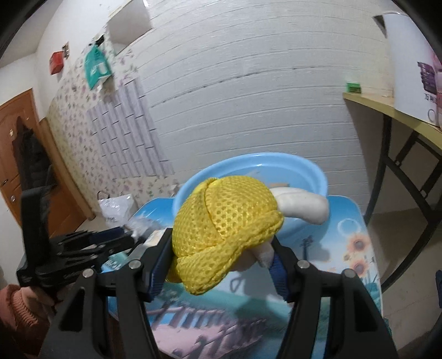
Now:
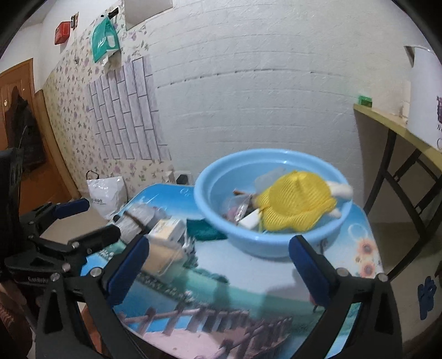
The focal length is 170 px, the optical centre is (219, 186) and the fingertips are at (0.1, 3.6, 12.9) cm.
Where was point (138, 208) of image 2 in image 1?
[135, 221]
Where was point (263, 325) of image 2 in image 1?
[237, 324]
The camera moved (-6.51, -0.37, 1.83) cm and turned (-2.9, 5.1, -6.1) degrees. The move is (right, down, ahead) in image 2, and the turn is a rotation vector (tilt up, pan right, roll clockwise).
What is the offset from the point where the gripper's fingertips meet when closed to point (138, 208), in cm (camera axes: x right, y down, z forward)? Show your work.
In image 1: (135, 221)
Lens distortion: too large to triangulate
Depth ≈ 30.2 cm
Right of the camera ≈ -15.8 cm
Down from the camera ≈ 4.3 cm
Offset = (right, down, depth) − fingertips = (-15.8, 4.3, 30.2) − (0.1, 3.6, 12.9) = (-15.9, 0.7, 17.3) cm
Would the fingertips close on that exact spot? no
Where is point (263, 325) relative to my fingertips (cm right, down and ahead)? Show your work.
In image 1: (237, 324)
Lens distortion: too large to triangulate
Depth ≈ 15.3 cm
Right of the camera ≈ 5.5 cm
Down from the camera ≈ 17.3 cm
Offset = (right, down, depth) − fingertips = (5.5, 17.3, 15.3) − (0.1, 3.6, 12.9) = (5.4, 13.7, 2.4) cm
Would the fingertips close on that exact spot? no
